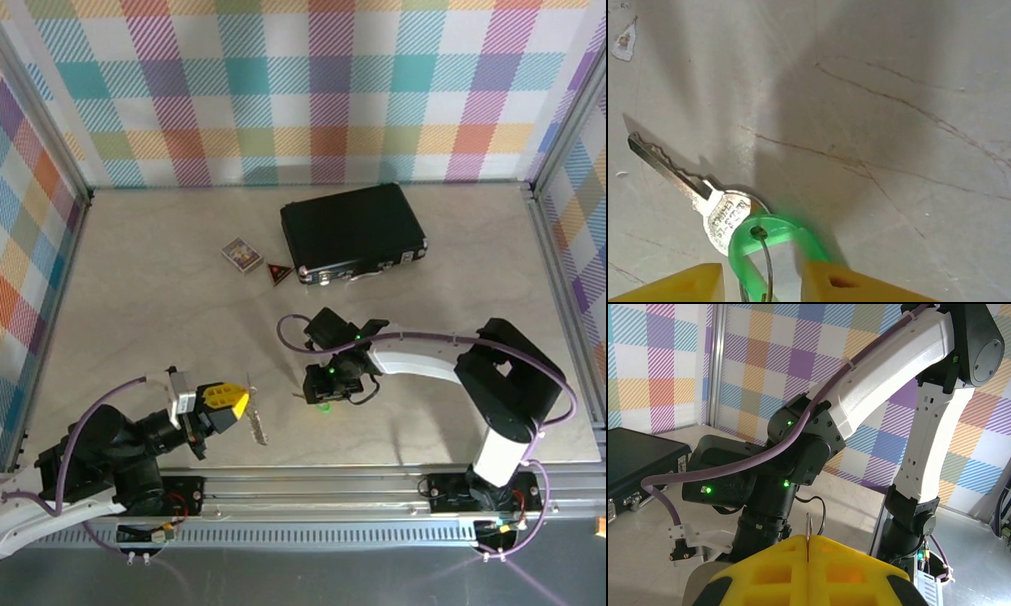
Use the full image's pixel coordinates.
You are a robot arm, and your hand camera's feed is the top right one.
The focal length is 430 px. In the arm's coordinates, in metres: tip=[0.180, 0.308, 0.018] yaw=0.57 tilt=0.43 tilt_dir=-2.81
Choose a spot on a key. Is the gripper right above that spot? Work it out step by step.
Key: pixel (698, 189)
Where the gripper would land: (775, 264)
Gap right in the picture ≈ -0.019 m
Gap up in the picture ≈ 0.016 m
Picture right, in the arm's axes = (cos(yaw), sin(yaw)) = (cos(0.57), sin(0.57)) = (0.842, 0.540)
Picture up, in the arm's axes = (-sin(yaw), cos(yaw)) = (-0.540, 0.842)
Move = gap right · picture right + gap up · picture up = -0.019 · (0.842, 0.540) + 0.016 · (-0.540, 0.842) = (-0.025, 0.003) m
New position = tip + move = (0.180, 0.308) + (-0.025, 0.003) = (0.155, 0.311) m
Length of the move = √((-0.025)² + 0.003²) = 0.025 m
Lined up (within 0.02 m)? 0.025 ≥ 0.02, so no
